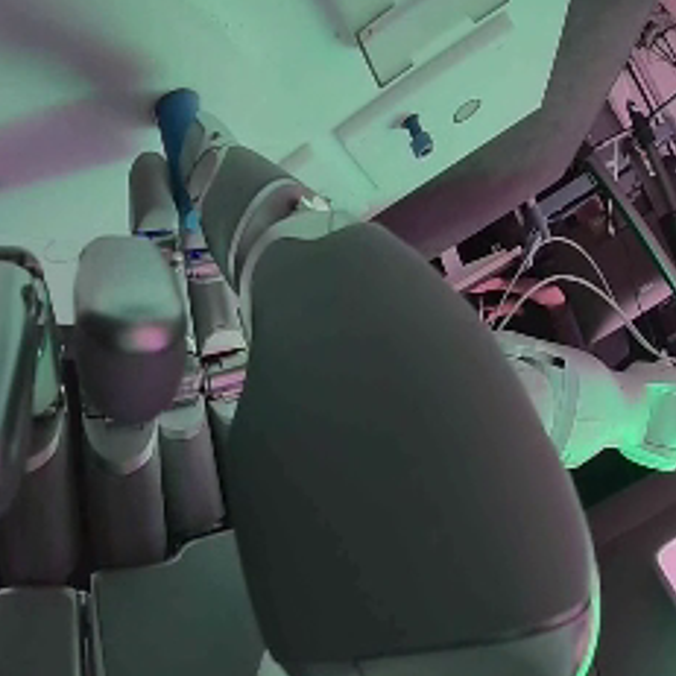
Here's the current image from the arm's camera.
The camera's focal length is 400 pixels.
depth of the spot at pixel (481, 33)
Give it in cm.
18.2

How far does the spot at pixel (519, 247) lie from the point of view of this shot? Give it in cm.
155.5

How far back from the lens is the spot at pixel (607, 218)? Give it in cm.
136.5

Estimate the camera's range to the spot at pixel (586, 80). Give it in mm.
318

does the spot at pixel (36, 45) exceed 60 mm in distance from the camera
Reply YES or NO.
YES

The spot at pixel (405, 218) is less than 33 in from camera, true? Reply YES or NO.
YES

